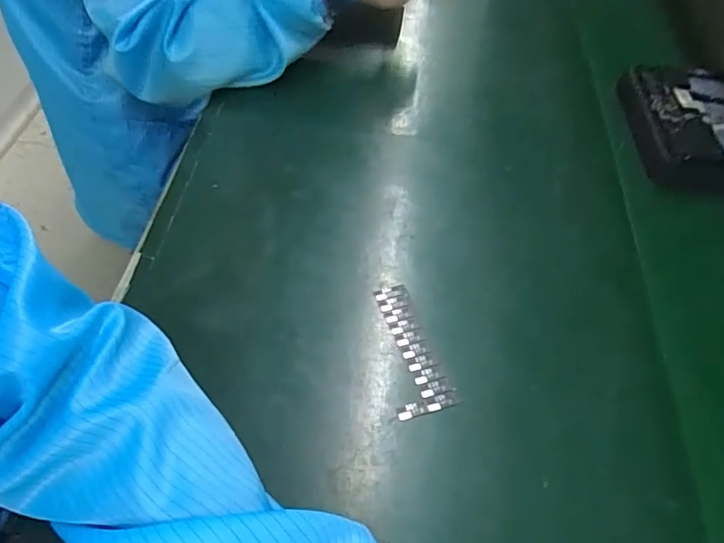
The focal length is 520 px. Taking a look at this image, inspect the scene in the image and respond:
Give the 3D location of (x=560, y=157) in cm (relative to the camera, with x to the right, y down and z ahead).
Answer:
(17.6, -10.1, 50.1)

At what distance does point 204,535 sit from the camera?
0.650 feet

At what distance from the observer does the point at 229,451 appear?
24.3 centimetres

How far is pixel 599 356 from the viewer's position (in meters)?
0.368

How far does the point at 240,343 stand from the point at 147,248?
120 millimetres

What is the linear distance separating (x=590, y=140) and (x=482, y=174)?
4.24 inches

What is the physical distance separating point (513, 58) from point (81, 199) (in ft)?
2.325

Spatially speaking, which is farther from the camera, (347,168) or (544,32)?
(544,32)

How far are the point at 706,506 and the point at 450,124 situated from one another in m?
0.376

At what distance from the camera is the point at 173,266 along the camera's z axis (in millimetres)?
391

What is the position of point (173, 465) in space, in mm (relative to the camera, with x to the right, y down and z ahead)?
(-87, 89, 225)

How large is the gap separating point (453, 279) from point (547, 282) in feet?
0.231

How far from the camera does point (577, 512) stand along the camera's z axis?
11.95 inches

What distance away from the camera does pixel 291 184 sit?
1.501 ft

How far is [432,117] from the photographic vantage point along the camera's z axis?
541 millimetres

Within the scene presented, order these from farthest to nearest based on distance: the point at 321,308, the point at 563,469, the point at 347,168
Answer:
1. the point at 347,168
2. the point at 321,308
3. the point at 563,469

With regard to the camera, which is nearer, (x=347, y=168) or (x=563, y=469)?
(x=563, y=469)

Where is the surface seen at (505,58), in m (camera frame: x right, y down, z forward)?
(0.154, -0.233, 0.611)

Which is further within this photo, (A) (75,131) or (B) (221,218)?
(A) (75,131)

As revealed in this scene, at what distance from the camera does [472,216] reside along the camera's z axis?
1.482 feet

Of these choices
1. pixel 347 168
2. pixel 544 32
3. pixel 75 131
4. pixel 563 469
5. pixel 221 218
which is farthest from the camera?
pixel 75 131

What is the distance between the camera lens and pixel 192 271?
0.392 metres

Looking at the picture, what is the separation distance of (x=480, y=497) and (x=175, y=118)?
0.560 meters
